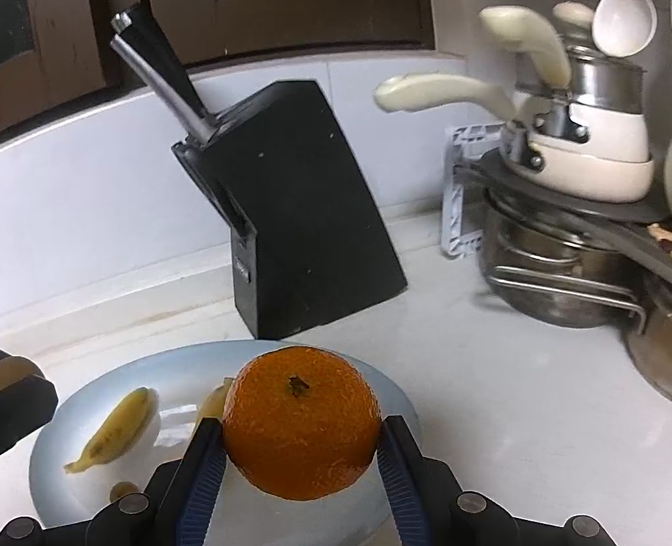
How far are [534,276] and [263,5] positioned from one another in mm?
412

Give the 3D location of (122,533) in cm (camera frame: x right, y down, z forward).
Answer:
(-4.1, 5.0, 5.8)

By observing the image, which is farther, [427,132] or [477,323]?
[427,132]

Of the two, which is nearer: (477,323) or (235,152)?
(235,152)

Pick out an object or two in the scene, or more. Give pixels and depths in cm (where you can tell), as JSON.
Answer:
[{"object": "small brown fruit", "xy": [124, 490]}, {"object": "plate", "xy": [61, 446], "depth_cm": 25.8}, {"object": "black knife block", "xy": [305, 211], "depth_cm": 33.6}]

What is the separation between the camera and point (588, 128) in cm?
28.9

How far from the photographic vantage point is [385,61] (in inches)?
16.27

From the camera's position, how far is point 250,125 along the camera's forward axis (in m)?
0.283

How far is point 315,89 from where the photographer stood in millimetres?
293

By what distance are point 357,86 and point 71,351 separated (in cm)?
45.0

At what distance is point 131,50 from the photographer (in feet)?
0.722

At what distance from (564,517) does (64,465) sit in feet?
1.256

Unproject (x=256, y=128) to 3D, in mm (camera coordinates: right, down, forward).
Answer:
(-57, -110, 286)

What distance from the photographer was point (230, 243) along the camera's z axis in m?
0.402

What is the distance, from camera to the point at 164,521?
0.065 metres

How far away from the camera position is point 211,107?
1.207 ft

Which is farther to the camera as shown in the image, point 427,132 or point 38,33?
point 427,132
